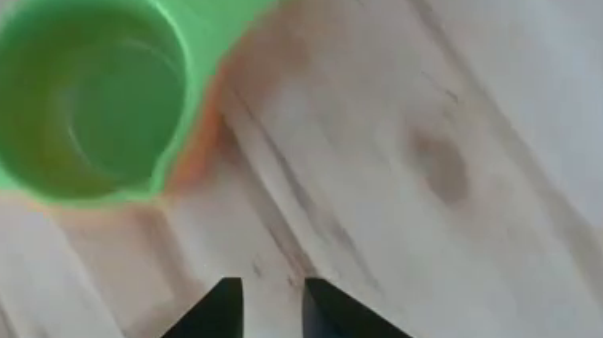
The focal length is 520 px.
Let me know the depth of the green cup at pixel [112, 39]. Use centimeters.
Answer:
20.7
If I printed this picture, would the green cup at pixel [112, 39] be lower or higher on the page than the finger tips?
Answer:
higher
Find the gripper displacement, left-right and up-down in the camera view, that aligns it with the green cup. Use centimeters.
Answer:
left: 5.8 / up: 5.1
